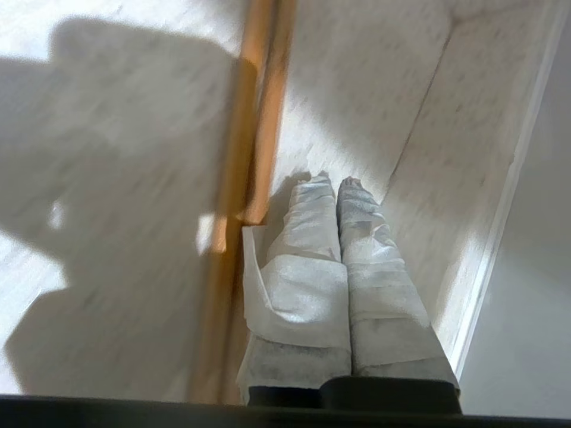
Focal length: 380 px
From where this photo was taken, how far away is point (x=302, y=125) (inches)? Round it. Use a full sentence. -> Point (x=302, y=125) appears at a camera distance of 5 in.
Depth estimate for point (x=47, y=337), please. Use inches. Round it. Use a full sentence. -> The z-distance from the camera to point (x=47, y=337) is 4 in.
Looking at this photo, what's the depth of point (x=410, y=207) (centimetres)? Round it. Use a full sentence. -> The estimated depth of point (x=410, y=207) from the camera is 16 cm.
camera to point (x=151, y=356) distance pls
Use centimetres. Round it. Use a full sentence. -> The camera is separated from point (x=151, y=356) by 11 cm.
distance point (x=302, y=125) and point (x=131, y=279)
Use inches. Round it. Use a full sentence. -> Going straight from point (x=302, y=125) to point (x=131, y=279) covers 3 in.
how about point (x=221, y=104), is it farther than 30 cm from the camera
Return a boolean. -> False
